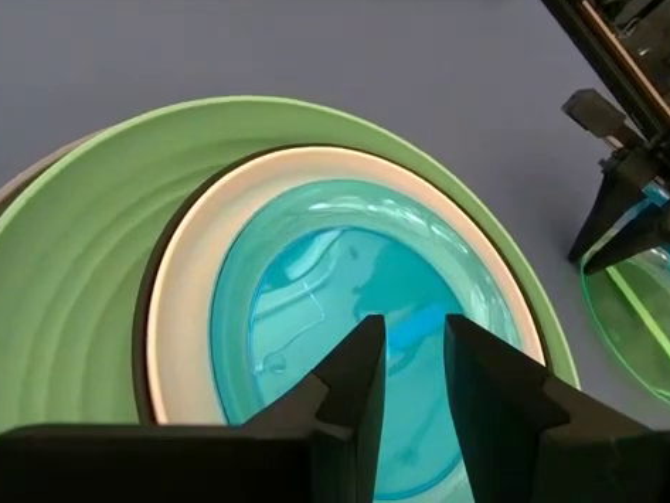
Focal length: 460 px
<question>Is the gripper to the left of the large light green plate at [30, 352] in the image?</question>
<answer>No</answer>
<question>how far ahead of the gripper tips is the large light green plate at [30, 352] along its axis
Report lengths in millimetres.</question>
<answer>28 millimetres</answer>
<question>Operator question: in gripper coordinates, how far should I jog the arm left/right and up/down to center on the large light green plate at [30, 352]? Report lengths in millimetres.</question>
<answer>Left: 118 millimetres, down: 24 millimetres</answer>
